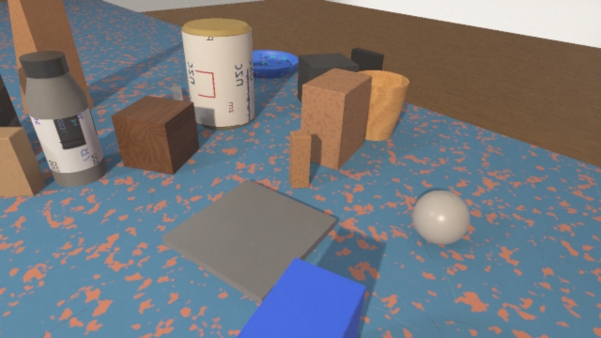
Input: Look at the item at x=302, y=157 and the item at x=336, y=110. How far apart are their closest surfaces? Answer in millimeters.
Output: 31mm
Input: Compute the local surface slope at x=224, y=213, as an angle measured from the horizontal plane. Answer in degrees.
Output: 0 deg
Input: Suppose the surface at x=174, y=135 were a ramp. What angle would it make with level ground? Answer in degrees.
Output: 90 deg
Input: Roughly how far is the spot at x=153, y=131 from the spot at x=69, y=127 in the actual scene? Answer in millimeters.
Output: 63mm
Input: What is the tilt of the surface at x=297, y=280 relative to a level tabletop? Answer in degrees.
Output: 0 deg
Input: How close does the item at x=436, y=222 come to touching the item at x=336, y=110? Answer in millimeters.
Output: 94mm
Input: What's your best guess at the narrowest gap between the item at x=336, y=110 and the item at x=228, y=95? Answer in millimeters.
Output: 91mm
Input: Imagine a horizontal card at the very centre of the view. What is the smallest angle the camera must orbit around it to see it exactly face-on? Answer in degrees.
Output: 58 deg
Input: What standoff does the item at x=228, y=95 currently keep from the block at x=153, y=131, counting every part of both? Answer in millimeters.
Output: 43mm
